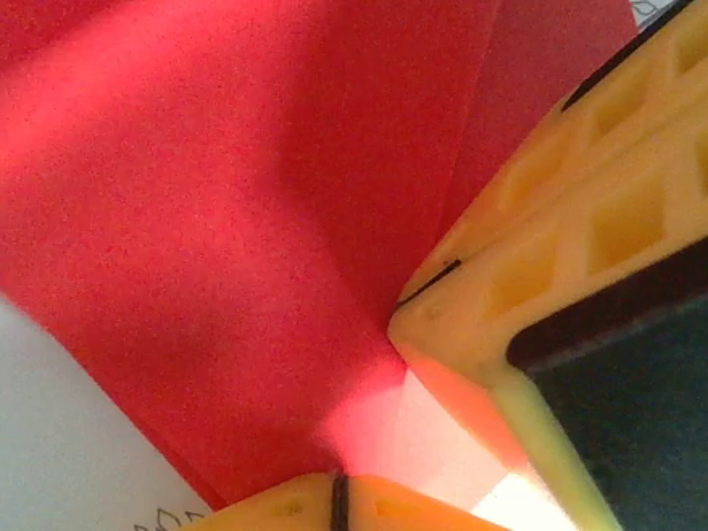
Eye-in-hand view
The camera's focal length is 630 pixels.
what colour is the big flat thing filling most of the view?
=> it's red.
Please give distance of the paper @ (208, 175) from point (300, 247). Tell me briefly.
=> The real-world distance between the paper @ (208, 175) and point (300, 247) is approximately 1.5 cm.
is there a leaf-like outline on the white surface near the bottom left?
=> yes, there is
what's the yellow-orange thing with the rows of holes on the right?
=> a gripper finger
